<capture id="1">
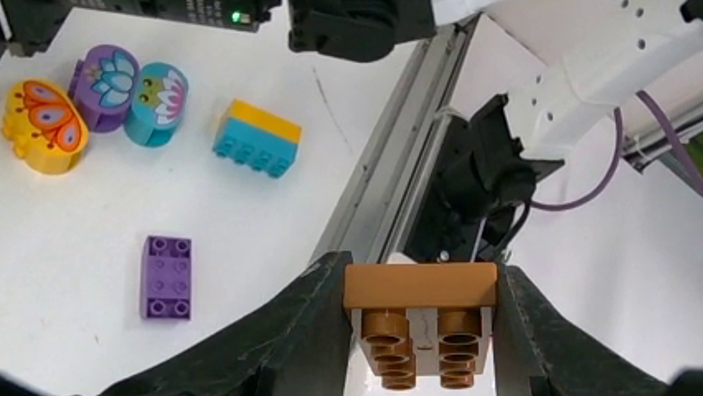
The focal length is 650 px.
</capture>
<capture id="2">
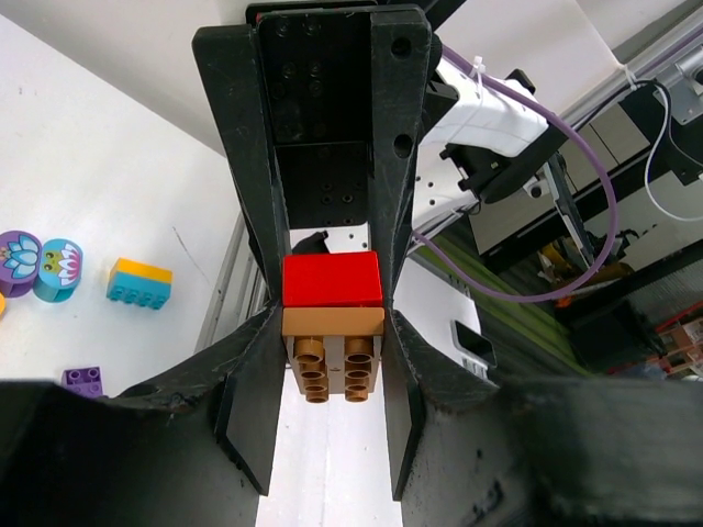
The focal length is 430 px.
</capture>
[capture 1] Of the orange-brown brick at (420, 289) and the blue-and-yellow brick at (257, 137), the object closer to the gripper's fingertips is the orange-brown brick.
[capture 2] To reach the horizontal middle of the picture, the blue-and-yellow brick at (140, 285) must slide right.
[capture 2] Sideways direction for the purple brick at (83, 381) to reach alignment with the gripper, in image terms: right.
